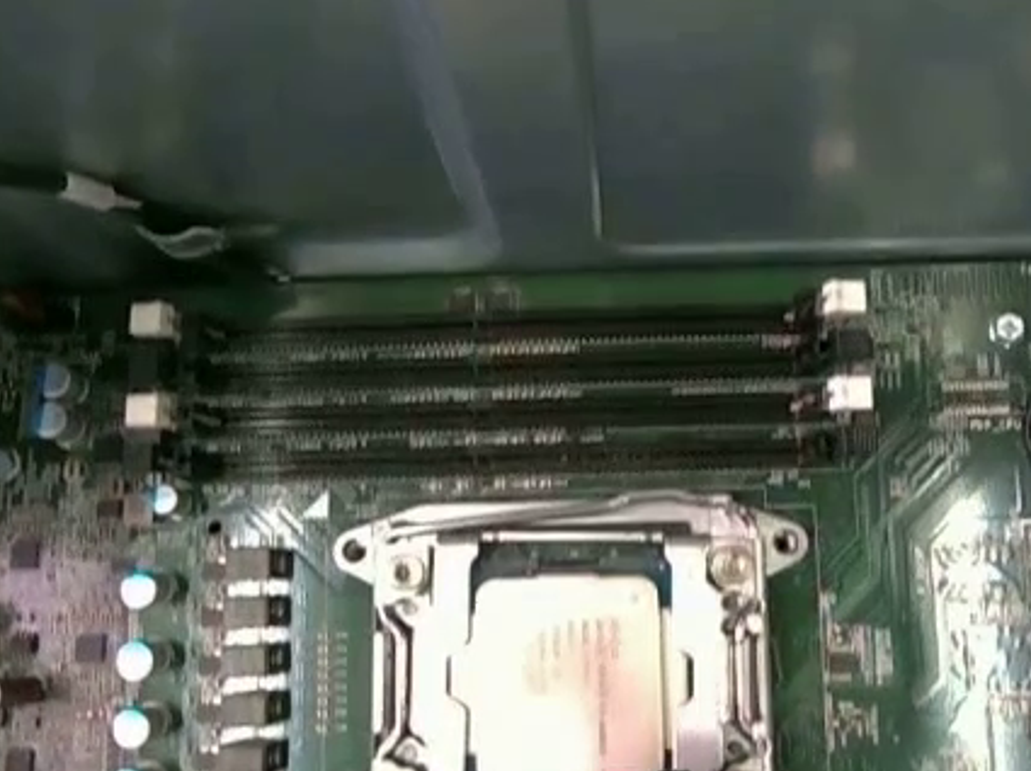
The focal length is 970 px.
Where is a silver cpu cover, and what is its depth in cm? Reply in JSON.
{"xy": [568, 646], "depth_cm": 19.9}
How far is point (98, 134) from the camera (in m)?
0.16
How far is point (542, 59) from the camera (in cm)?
14.0
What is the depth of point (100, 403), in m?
0.22
